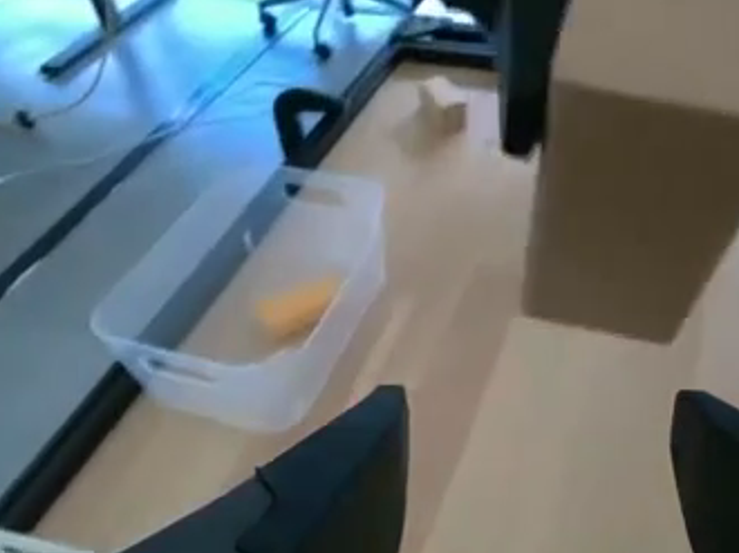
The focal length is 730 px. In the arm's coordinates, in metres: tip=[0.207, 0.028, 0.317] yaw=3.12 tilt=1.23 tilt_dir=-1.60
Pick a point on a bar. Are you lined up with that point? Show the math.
Bar: pixel (663, 135)
Going straight down, the gripper lands: below the image
Offset right in the image: about 0.014 m
Offset up in the image: about 0.011 m
Image right, in the arm's axes = (cos(yaw), sin(yaw)) = (cos(3.12), sin(3.12)) = (-1.000, 0.022)
Image up, in the arm's axes = (-sin(yaw), cos(yaw)) = (-0.022, -1.000)
Move = offset right * image right + offset up * image up = 0.014 * (-1.000, 0.022) + 0.011 * (-0.022, -1.000) = (-0.014, -0.011) m
Goal = tip + move = (0.207, 0.028) + (-0.014, -0.011) = (0.193, 0.017) m
Distance to move = sqrt((-0.014)^2 + (-0.011)^2) = 0.018 m
Lined up (within 0.02 m)? 0.018 < 0.02, so yes
